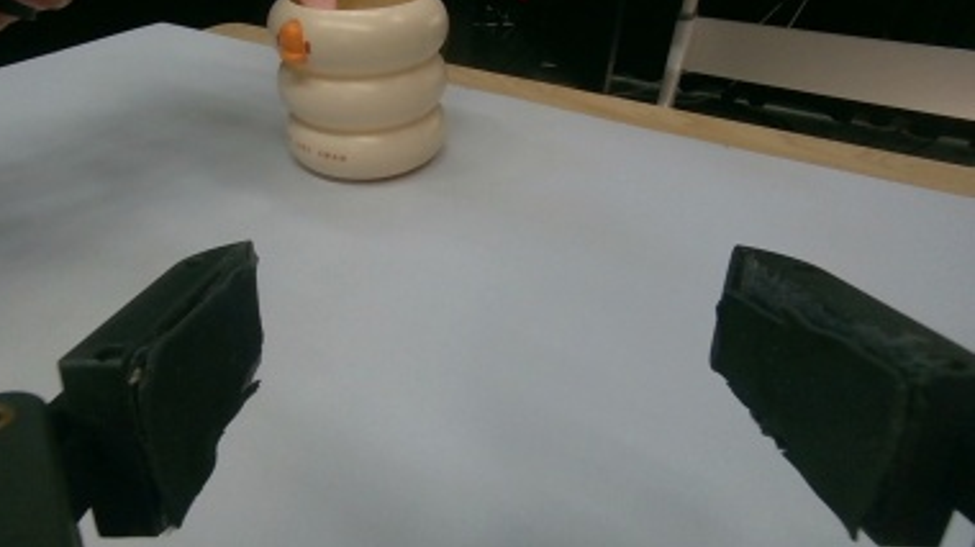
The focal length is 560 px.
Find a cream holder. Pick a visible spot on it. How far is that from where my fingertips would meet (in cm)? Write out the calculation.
Where the fingertips would meet: pixel (474, 276), depth ≈ 11.2 cm
Cream holder: pixel (360, 78), depth ≈ 29.9 cm
Forward = object depth - fingertip depth = 29.9 - 11.2 = 18.7 cm
Right of the fingertips ≈ -4.6 cm
Down from the fingertips ≈ -9.5 cm
Total distance = √(forward² + right² + down²) = √(18.7² + (-4.6)² + (-9.5)²) = 21.5 cm
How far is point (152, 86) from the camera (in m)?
0.47
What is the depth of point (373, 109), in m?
0.31
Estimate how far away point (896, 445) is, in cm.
6.0
